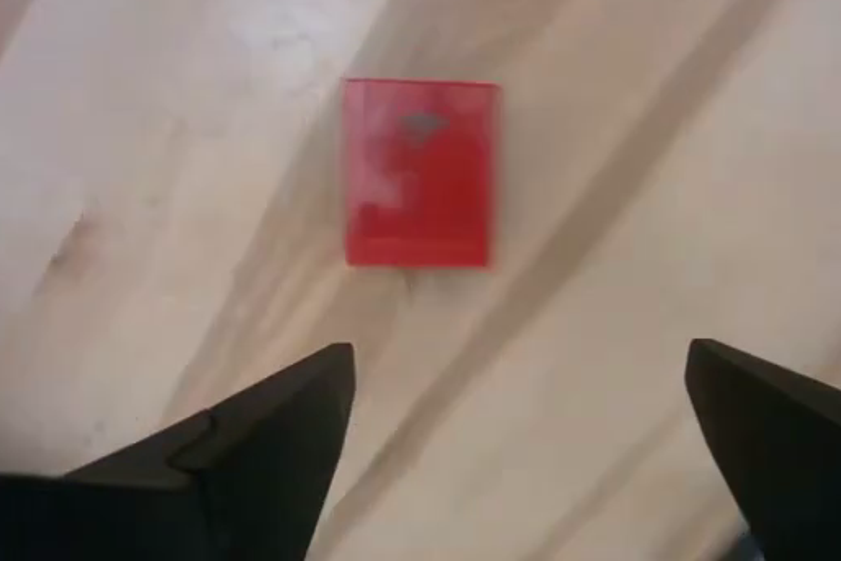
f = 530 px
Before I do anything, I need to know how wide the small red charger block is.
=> 4.2 cm
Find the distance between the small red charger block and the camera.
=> 15.1 cm
